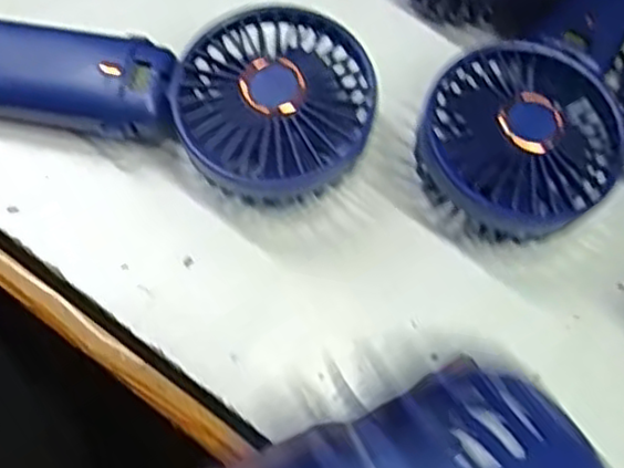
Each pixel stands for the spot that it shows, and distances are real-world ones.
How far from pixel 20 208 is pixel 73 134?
4.2 cm

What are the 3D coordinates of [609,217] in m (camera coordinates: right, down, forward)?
(0.140, -0.008, 0.369)

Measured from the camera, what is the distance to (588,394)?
1.107ft

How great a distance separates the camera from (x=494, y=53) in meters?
0.353

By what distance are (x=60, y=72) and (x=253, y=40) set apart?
0.088 metres

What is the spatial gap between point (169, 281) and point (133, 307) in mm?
20

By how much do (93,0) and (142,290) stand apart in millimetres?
159

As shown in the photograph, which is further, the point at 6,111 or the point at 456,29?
the point at 456,29

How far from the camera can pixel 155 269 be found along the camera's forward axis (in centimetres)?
34.5

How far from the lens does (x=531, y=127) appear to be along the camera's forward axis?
1.076 ft

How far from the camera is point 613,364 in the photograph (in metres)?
0.343

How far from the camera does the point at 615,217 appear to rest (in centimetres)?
36.9

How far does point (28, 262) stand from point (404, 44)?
0.700 feet

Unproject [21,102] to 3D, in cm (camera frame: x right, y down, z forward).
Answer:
(-13.0, -5.9, 34.3)

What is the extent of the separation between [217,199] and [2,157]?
102mm

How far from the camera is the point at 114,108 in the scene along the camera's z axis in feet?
1.108

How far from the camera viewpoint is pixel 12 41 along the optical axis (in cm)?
34.6

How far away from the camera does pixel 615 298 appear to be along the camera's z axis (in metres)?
0.355

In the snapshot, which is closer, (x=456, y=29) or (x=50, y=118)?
(x=50, y=118)

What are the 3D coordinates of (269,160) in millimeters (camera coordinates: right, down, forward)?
(-18, -30, 317)
